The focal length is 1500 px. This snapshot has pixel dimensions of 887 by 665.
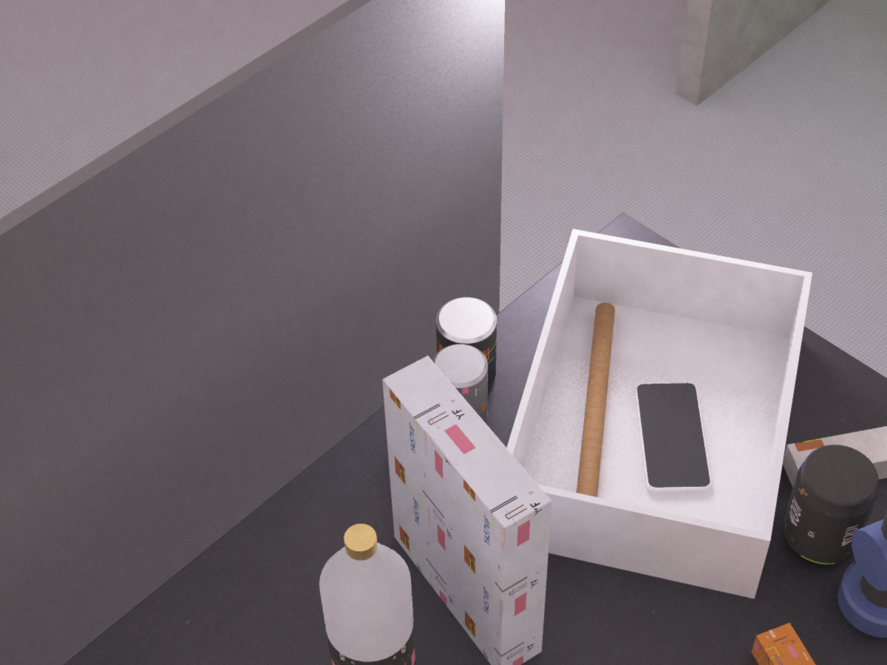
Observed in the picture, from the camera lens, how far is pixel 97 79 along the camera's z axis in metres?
3.440

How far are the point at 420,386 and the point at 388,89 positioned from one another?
0.563 m

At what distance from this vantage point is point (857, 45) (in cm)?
347.3

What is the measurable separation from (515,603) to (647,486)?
0.317 metres

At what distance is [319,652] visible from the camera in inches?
65.12

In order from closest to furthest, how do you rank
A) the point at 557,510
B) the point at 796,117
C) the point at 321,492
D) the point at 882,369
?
the point at 557,510, the point at 321,492, the point at 882,369, the point at 796,117

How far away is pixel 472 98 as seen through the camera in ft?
6.882

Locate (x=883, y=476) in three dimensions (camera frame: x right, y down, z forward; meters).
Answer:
(0.524, 0.172, 1.788)

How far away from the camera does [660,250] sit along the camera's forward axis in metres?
1.875

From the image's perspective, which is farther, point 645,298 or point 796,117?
point 796,117

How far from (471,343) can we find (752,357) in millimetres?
376

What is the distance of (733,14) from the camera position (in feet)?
10.602

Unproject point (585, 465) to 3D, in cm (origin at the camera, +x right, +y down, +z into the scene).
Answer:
(16.8, 15.8, 177.7)

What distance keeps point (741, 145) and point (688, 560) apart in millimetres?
1765

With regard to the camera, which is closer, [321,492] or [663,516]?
[663,516]

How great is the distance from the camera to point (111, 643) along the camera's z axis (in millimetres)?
1666

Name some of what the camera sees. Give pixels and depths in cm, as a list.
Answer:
- jar (830,503): 162.8 cm
- box (467,513): 148.0 cm

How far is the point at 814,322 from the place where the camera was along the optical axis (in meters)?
2.932
